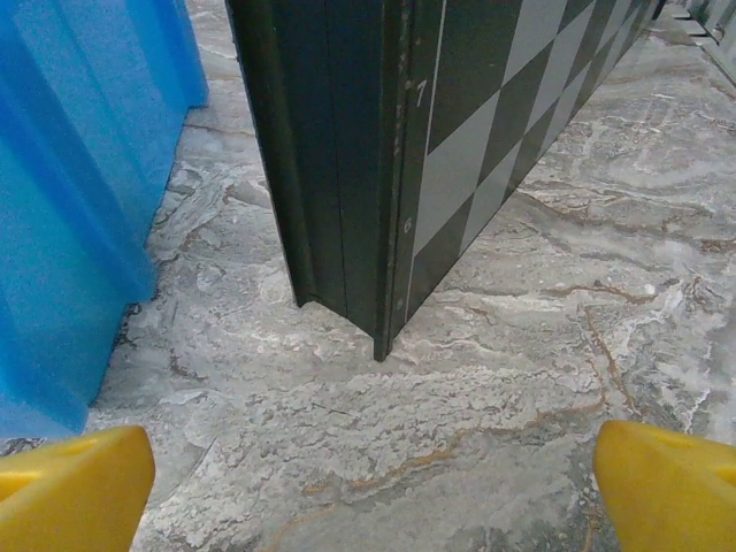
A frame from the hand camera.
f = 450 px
Depth of the black slab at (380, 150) from the viewer? Tell me briefly.
=> 9.5 cm or so.
Figure out if the end effector must move up or down in its own image frame to point at the black slab. Tell me briefly.
=> In the picture, up.
